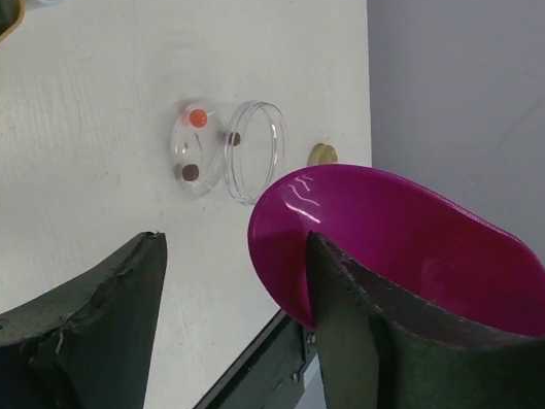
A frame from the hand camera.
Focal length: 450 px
- How far back from the lens is the magenta plastic scoop? Answer in meters. Use a full sentence.
- Along the camera's viewing axis, the magenta plastic scoop is 0.141 meters out.
- Could you work out how far sideways the hand must move to line up with the magenta plastic scoop? Answer in meters. Use a full sentence.
- Laterally, the magenta plastic scoop lies away from the gripper tips by 0.055 meters right.
